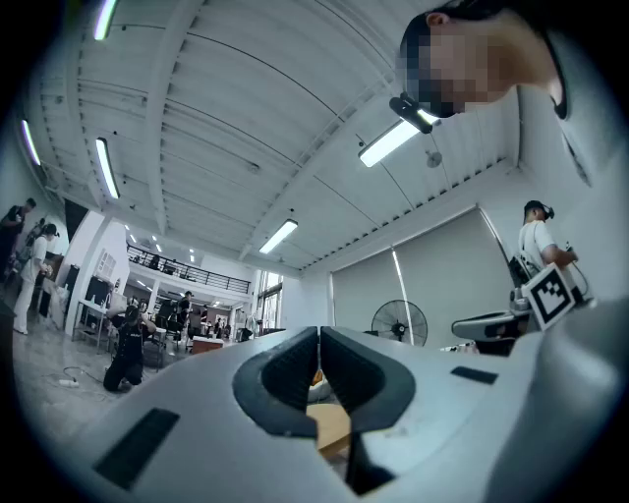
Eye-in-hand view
In camera coordinates, the point at (388,297) has a depth of 260 cm.
The image puts the point at (262,283) at a depth of 647 cm.
The point at (355,273) lies at roughly 337 cm from the camera.
From the viewpoint of this photo, the point at (418,231) is 238 cm away.
